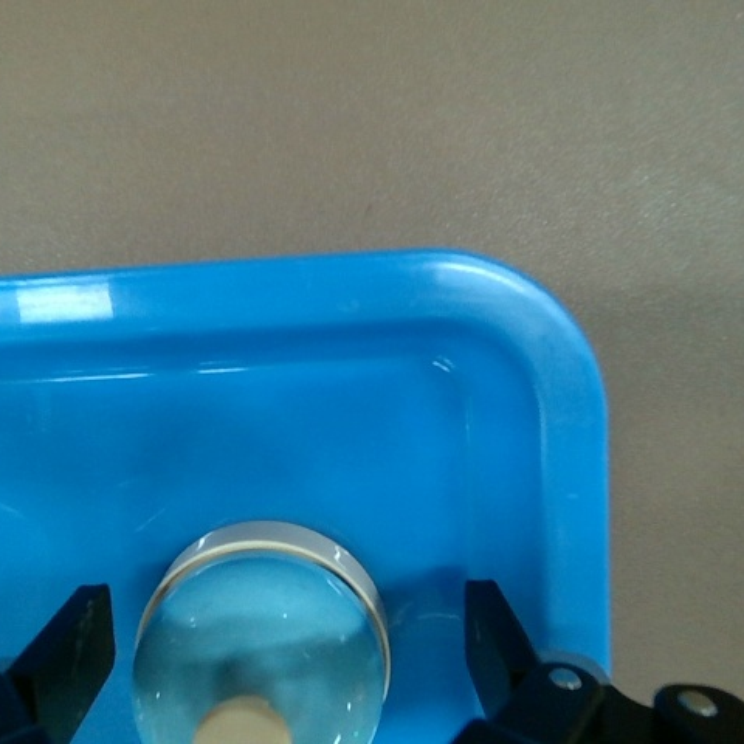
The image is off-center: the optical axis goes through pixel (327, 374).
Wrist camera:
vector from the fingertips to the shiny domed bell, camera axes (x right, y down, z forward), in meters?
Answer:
(-0.002, -0.008, -0.035)
